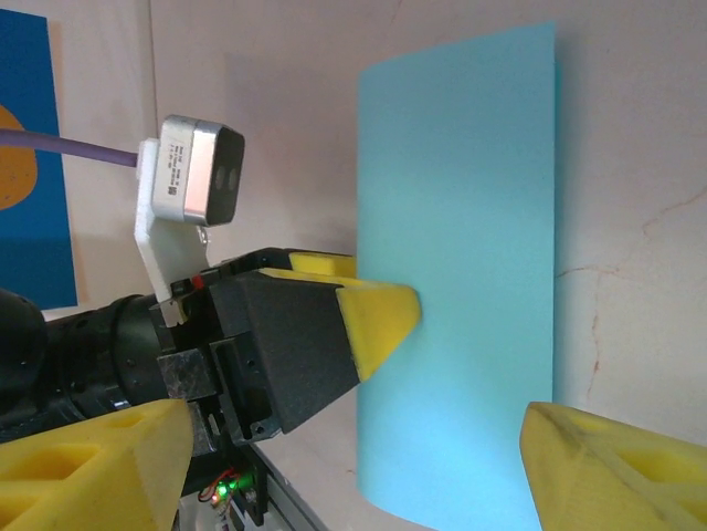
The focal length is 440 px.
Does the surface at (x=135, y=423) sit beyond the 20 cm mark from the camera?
no

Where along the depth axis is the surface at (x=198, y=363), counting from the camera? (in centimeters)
15.8 cm, roughly.

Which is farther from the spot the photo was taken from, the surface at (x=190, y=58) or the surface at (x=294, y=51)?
That's the surface at (x=190, y=58).

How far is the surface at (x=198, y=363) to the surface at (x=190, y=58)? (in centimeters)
45.9 cm

